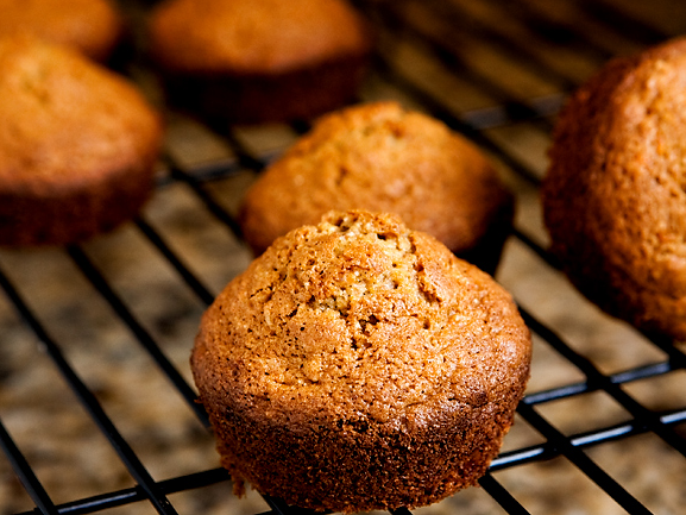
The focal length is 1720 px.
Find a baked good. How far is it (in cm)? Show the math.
Position in the image: (360, 366)
Edge pixels: (194, 376), (529, 355)
Span in pixels = sqrt((529 - 194)**2 + (376 - 355)**2) = 336 px
Physical span ~ 7.2 cm
Depth = focal length * physical span / span in pixels = 1720 * 7.2 / 336 = 36.9 cm
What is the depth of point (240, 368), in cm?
36.9
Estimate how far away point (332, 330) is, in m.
0.363
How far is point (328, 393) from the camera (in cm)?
36.1
